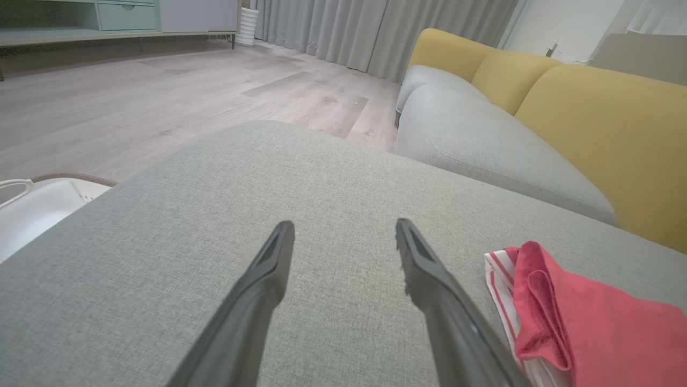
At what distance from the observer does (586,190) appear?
677 millimetres

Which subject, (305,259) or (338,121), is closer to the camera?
(305,259)

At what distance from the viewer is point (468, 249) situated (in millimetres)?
277

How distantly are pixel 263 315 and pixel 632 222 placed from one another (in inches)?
38.73

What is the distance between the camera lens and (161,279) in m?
0.186

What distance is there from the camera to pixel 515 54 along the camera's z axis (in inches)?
71.83

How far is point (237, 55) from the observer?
2505 mm

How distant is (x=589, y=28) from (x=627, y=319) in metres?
2.228

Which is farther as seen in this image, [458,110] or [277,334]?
[458,110]

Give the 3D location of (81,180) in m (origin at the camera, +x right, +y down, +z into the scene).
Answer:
(-0.550, -0.051, 0.525)

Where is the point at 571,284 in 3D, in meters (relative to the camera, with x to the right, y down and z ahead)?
(0.186, 0.064, 0.206)

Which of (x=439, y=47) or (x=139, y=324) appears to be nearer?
(x=139, y=324)

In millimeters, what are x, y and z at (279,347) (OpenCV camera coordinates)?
(-42, 93, 170)

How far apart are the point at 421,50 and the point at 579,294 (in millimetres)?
2988

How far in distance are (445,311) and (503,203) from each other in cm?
39.2

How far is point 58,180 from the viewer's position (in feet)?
1.683

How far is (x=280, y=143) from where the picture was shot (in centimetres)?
40.0

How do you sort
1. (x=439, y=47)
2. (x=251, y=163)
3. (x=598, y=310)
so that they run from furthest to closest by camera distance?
(x=439, y=47) > (x=251, y=163) > (x=598, y=310)

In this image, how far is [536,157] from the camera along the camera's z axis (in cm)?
73.9

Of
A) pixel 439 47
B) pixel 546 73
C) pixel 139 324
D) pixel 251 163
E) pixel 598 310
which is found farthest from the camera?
pixel 439 47

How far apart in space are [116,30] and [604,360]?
234.8 cm

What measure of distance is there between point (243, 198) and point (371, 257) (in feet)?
0.473

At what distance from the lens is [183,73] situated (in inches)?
66.61
